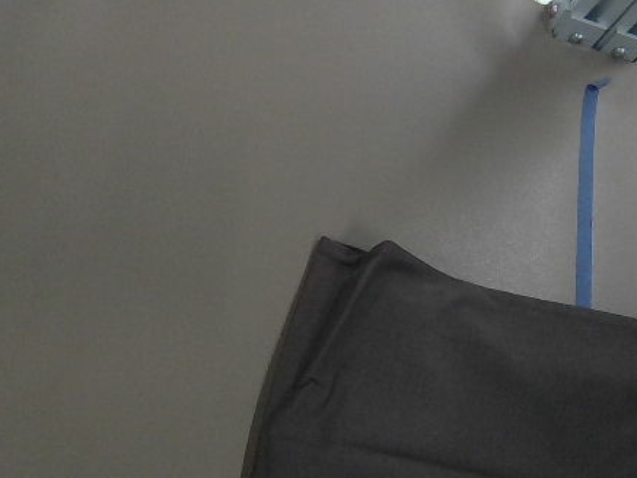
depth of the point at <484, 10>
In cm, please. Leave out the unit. 45.8
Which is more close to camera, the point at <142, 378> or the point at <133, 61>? point at <142, 378>
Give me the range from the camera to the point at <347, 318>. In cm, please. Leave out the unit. 35.1
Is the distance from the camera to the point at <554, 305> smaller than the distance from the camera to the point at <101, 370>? no
